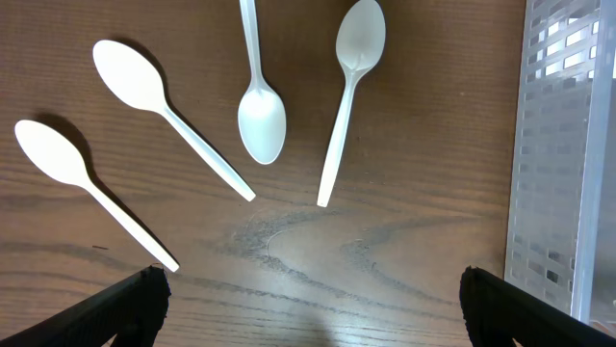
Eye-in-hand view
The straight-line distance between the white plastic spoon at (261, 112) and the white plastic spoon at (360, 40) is 10 centimeters.
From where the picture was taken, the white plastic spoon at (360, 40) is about 24 centimeters away.
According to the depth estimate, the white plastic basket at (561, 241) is 18 centimeters from the camera.
